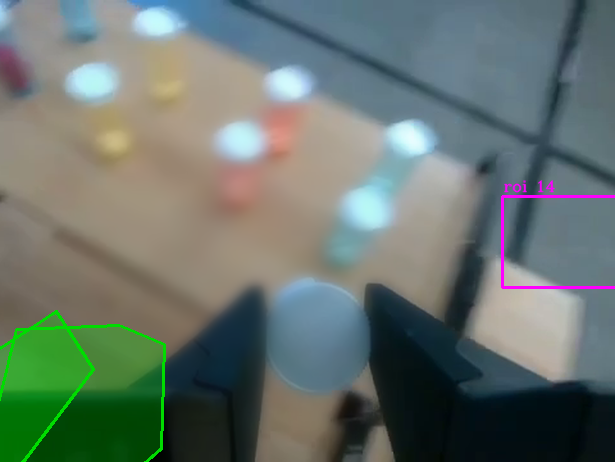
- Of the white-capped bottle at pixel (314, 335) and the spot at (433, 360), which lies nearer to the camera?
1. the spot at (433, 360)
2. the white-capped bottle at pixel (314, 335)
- 1.
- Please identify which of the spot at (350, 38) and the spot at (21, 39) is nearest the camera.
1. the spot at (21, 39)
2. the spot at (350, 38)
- 1.
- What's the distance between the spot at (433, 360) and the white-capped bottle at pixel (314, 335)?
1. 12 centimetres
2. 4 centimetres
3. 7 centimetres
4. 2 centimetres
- 2.
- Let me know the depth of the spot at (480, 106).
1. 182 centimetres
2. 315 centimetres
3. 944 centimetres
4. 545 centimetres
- 1.
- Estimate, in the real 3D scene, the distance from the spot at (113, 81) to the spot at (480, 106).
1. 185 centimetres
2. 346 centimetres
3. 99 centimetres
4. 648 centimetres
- 1.
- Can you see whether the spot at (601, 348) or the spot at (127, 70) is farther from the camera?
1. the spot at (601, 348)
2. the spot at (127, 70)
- 1.
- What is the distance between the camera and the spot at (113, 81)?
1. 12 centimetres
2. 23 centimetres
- 2.
